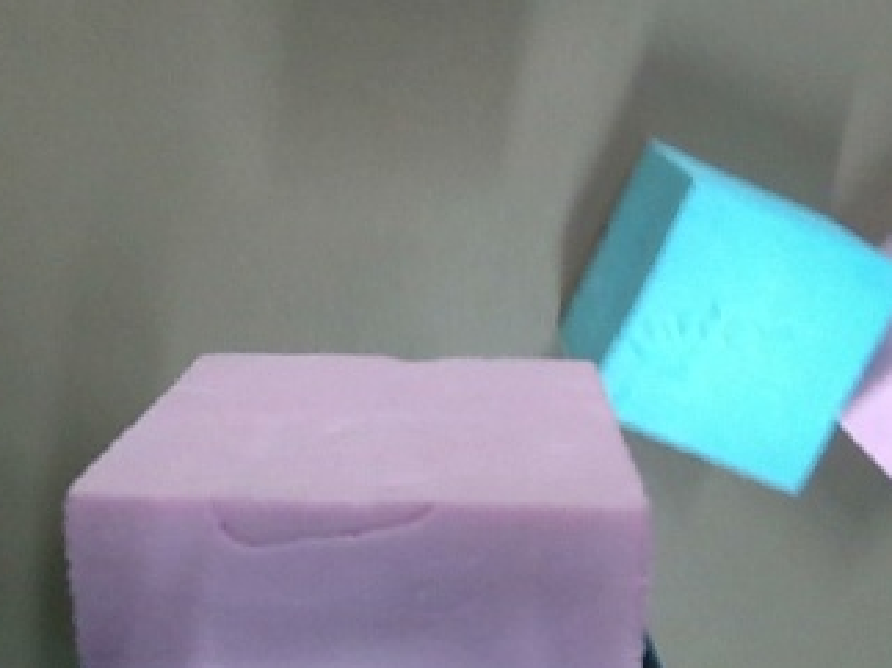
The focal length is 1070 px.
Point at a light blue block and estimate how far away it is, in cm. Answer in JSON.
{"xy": [730, 313], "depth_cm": 25.3}
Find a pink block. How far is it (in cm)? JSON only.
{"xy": [363, 570], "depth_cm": 11.1}
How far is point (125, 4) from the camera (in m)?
0.29
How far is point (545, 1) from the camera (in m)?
0.29
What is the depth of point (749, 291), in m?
0.25
